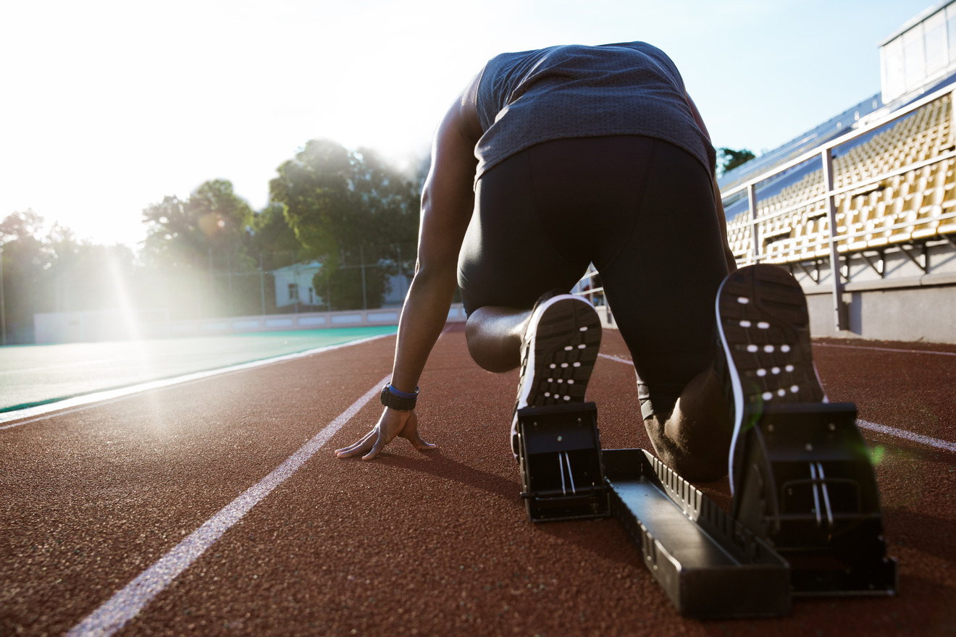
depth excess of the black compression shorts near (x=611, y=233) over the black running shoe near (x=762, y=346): 18.8cm
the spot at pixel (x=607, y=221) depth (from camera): 95.6cm
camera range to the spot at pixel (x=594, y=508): 97.6cm
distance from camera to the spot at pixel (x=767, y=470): 68.7cm
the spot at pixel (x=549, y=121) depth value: 95.2cm
